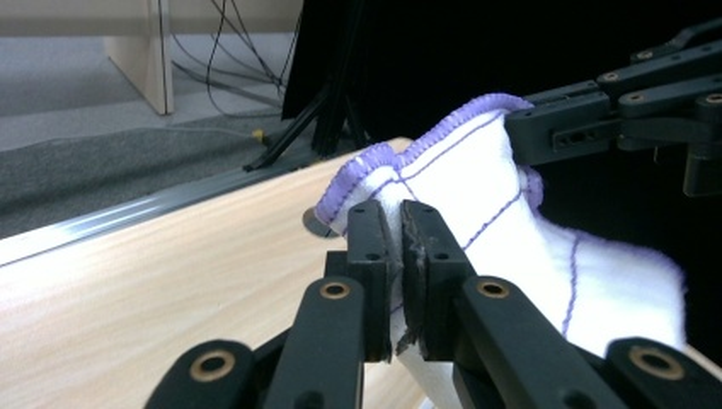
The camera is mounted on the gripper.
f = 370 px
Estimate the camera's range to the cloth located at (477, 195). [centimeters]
The cloth located at (477, 195) appears at a camera distance of 13.6 cm.
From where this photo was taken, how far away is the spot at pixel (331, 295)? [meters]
The spot at pixel (331, 295) appears at a camera distance of 0.068 m.
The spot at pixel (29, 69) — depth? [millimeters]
Measured from the camera, the spot at pixel (29, 69) is 1429 mm away.
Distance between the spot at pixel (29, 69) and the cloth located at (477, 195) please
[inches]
The real-world distance between the spot at pixel (29, 69) and the cloth located at (477, 195) is approximately 75.8 in.
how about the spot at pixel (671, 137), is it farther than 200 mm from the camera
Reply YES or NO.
NO.
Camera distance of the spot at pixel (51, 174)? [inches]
The depth of the spot at pixel (51, 174) is 42.9 in.
